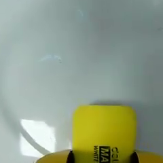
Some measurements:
What's the z-distance of the yellow eraser located at x=104, y=141 from the camera? Report lengths in cm. Round it. Spell it out. -> ten centimetres
Guess how far point x=70, y=26 is from the lens. Report lengths in cm. Round it. Spell it out. -> sixteen centimetres
Now determine: point x=87, y=123 or point x=30, y=135, which is farther from the camera? -> point x=30, y=135
How far away does point x=24, y=134 sit from the point where this was shot? Report lengths in cm. Round it. Spell it out. -> thirteen centimetres
